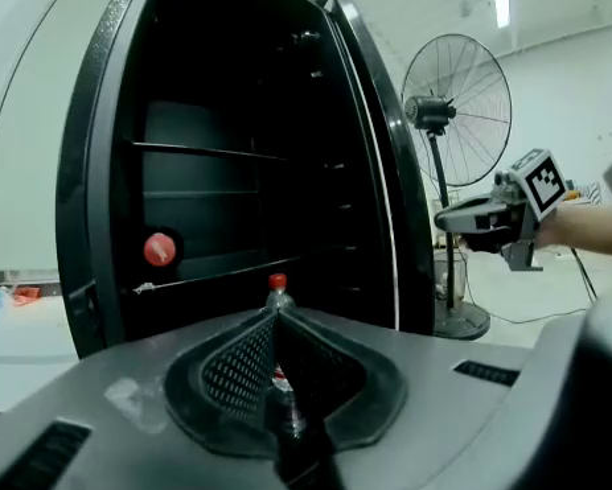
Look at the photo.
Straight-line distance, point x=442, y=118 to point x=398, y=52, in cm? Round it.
259 centimeters.

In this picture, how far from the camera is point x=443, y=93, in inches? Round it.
97 inches.

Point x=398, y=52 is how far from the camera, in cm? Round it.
200 centimeters.

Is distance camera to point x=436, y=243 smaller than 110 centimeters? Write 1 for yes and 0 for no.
0

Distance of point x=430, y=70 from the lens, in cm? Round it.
237 centimeters.

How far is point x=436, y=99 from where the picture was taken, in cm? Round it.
71 centimeters.

